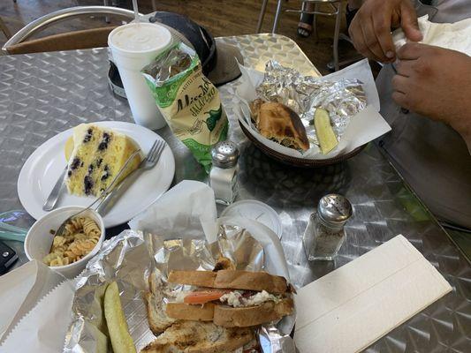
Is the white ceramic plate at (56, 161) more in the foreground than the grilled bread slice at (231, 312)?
no
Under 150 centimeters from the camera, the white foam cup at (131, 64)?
yes
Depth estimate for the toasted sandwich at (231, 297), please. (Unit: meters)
0.542
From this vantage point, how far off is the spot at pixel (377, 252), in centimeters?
64.3
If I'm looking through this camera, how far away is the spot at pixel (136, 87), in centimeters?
73.4
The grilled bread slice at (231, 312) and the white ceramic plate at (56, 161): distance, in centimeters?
36.4
